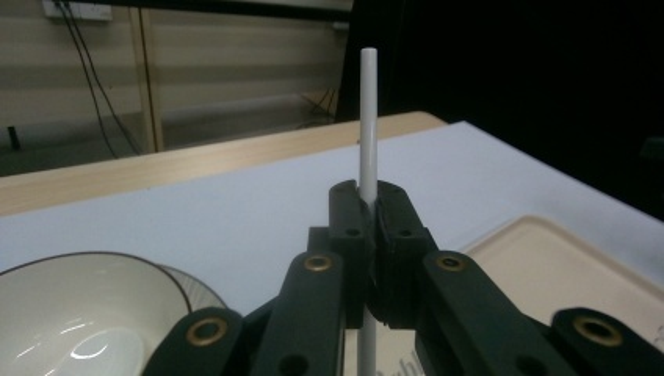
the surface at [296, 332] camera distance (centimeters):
5.3
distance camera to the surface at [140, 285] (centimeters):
19.5
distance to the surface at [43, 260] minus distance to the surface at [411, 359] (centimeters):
-7.1
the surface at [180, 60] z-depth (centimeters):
135.8
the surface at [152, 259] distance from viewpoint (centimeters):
28.4
